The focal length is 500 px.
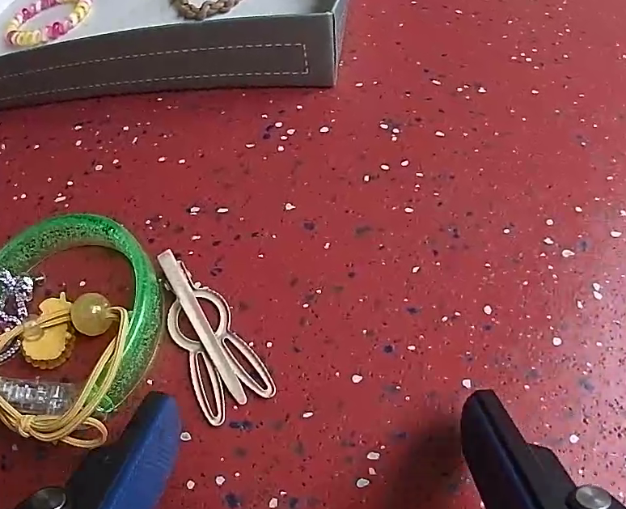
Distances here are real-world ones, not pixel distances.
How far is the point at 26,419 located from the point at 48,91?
169mm

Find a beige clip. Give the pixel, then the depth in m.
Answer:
(213,340), 0.140 m

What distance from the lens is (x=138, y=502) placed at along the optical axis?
8.3cm

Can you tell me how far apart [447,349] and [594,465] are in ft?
0.18

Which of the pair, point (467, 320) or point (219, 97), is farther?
point (219, 97)

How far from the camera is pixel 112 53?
19.2 centimetres

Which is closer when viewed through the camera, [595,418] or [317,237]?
[595,418]

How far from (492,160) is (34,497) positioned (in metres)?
0.17

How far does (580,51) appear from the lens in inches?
8.33

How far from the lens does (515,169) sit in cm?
17.0

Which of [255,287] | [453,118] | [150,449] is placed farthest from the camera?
[453,118]

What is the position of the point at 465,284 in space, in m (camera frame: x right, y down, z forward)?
(0.046, 0.009, 0.146)

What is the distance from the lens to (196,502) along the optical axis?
0.384 ft

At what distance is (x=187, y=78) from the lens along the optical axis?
0.667ft

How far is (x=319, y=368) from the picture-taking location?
0.445ft

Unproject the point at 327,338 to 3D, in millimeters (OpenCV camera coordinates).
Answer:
(4, 24, 140)

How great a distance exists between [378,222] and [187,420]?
0.09 meters

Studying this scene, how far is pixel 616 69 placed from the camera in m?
0.20
